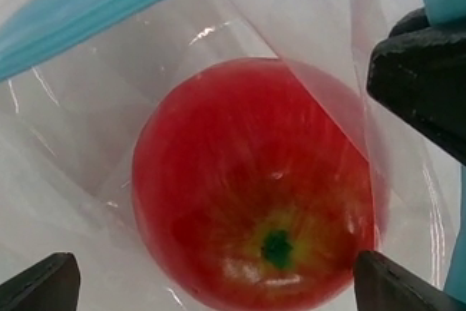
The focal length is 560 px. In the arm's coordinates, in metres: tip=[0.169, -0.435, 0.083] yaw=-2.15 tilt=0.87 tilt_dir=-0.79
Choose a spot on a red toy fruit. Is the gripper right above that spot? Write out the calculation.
Red toy fruit: at (253, 194)
Spot straight below the gripper: (214, 266)
Gap right in the picture ≈ 0.008 m
Gap up in the picture ≈ 0.019 m
Picture right, in the arm's axes = (cos(yaw), sin(yaw)) = (cos(-2.15), sin(-2.15)) = (-0.547, -0.837)
Picture up, in the arm's axes = (-sin(yaw), cos(yaw)) = (0.837, -0.547)
Move = gap right × picture right + gap up × picture up = 0.008 × (-0.547, -0.837) + 0.019 × (0.837, -0.547) = (0.012, -0.017) m
Goal = tip + move = (0.169, -0.435) + (0.012, -0.017) = (0.181, -0.452) m
Length of the move = √(0.012² + (-0.017)²) = 0.021 m
Lined up (within 0.02 m)? 0.021 ≥ 0.02, so no
